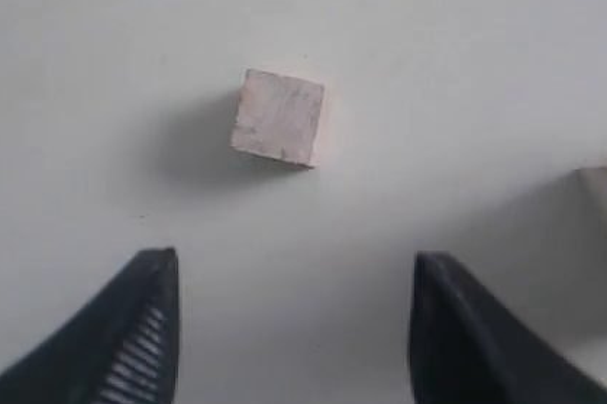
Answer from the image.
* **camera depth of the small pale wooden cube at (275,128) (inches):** 12.8
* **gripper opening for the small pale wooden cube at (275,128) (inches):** 1.5
